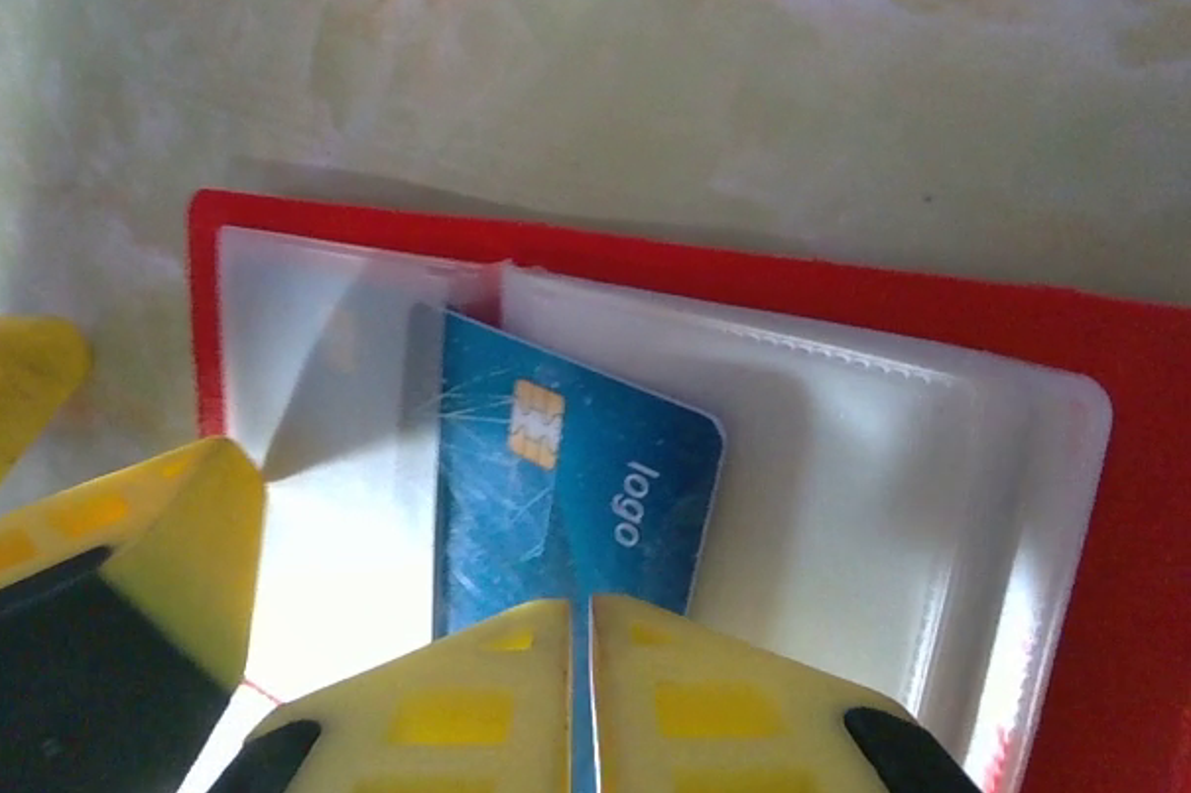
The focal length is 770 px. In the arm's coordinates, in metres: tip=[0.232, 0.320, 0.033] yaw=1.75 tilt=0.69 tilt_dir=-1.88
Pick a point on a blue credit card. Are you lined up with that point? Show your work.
Blue credit card: at (571, 473)
Spot straight below the gripper: (644, 588)
Error right in the picture ~ -0.011 m
Error up in the picture ~ 0.014 m
Picture right, in the arm's axes = (cos(yaw), sin(yaw)) = (cos(1.75), sin(1.75)) = (-0.178, 0.984)
Picture up, in the arm's axes = (-sin(yaw), cos(yaw)) = (-0.984, -0.178)
Move = error right * picture right + error up * picture up = -0.011 * (-0.178, 0.984) + 0.014 * (-0.984, -0.178) = (-0.012, -0.013) m
Goal = tip + move = (0.232, 0.320) + (-0.012, -0.013) = (0.220, 0.307) m
Length of the move = sqrt((-0.012)**2 + (-0.013)**2) = 0.018 m
Lined up (within 0.02 m)? 0.018 < 0.02, so yes
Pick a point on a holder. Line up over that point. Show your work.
Holder: at (877, 304)
Spot straight below the gripper: (644, 588)
Error right in the picture ~ 0.029 m
Error up in the picture ~ 0.040 m
Picture right, in the arm's axes = (cos(yaw), sin(yaw)) = (cos(1.75), sin(1.75)) = (-0.178, 0.984)
Picture up, in the arm's axes = (-sin(yaw), cos(yaw)) = (-0.984, -0.178)
Move = error right * picture right + error up * picture up = 0.029 * (-0.178, 0.984) + 0.040 * (-0.984, -0.178) = (-0.045, 0.021) m
Goal = tip + move = (0.232, 0.320) + (-0.045, 0.021) = (0.187, 0.341) m
Length of the move = sqrt((-0.045)**2 + 0.021**2) = 0.050 m
Lined up already (within 0.02 m)? 0.050 >= 0.02, so no
